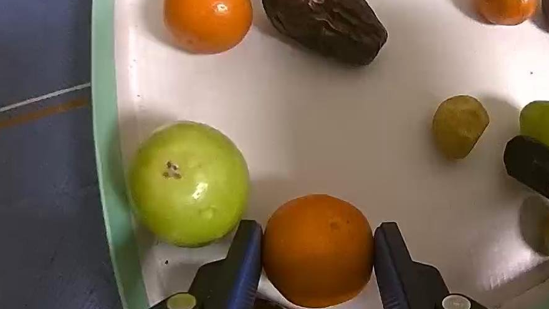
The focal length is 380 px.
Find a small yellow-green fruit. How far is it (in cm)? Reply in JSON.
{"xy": [460, 125], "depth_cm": 14.4}
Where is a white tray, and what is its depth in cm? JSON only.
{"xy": [108, 39], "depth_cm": 12.9}
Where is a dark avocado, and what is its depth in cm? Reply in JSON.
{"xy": [320, 15], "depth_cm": 14.1}
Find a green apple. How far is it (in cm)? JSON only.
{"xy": [189, 183], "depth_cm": 9.6}
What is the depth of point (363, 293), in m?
0.139
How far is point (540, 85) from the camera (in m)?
0.183
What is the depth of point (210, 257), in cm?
13.4
